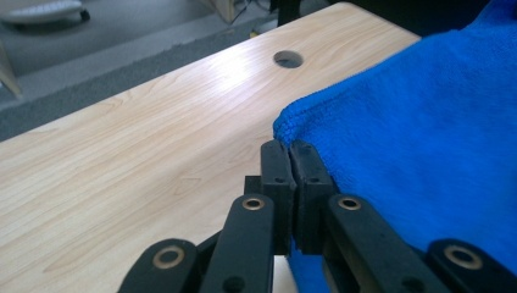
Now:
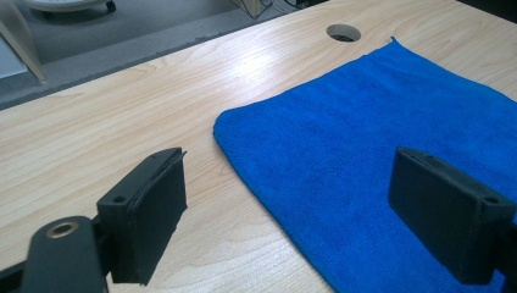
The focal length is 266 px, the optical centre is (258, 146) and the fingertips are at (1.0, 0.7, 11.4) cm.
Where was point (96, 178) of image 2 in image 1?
[74, 203]
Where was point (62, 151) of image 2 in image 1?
[43, 182]
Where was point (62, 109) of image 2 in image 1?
[41, 144]
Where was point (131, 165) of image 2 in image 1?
[102, 191]
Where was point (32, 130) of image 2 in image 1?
[15, 164]
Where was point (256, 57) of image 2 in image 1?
[210, 87]
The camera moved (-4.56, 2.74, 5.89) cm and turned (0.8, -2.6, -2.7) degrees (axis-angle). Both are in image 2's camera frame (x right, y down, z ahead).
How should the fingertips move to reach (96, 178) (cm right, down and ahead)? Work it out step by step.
Same point in image 1: (74, 203)
Lens distortion: small
With the camera's turn undone = (74, 203) rotated by (-0.8, 2.6, 2.7) degrees = (88, 197)
Parallax in y = 197 - 178 = 19 px
Pixels from centre = 197 - 146 = 51 px
Depth = (focal length × move down - pixels from centre × move ahead) / parallax = (266 × 2.74 - 51 × 5.89) / 19 = (728.84 - 300.39) / 19 = 428.45 / 19 = 22.6 cm
Right of the camera ≈ -13.9 cm
Down from the camera ≈ 2.8 cm
From the fingertips = (right, down, depth) - fingertips = (-13.9, 2.8, 22.6) - (1.0, 0.7, 11.4) = (-14.9, 2.1, 11.2) cm
Between the fingers? no
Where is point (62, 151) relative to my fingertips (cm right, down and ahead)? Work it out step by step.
Same point in image 1: (43, 182)
Lens distortion: small
With the camera's turn undone = (43, 182) rotated by (-0.8, 2.6, 2.7) degrees = (60, 175)
Parallax in y = 175 - 151 = 24 px
Pixels from centre = 175 - 146 = 29 px
Depth = (focal length × move down - pixels from centre × move ahead) / parallax = (266 × 2.74 - 29 × 5.89) / 24 = (728.84 - 170.81) / 24 = 558.03 / 24 = 23.3 cm
Right of the camera ≈ -17.4 cm
Down from the camera ≈ 0.5 cm
From the fingertips = (right, down, depth) - fingertips = (-17.4, 0.5, 23.3) - (1.0, 0.7, 11.4) = (-18.4, -0.2, 11.9) cm
Between the fingers? no
